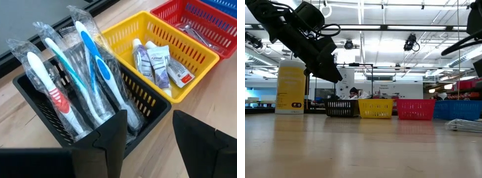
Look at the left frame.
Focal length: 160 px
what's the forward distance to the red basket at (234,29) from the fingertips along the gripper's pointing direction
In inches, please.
8.6 in.
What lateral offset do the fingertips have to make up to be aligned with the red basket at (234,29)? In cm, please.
17.0 cm to the right.
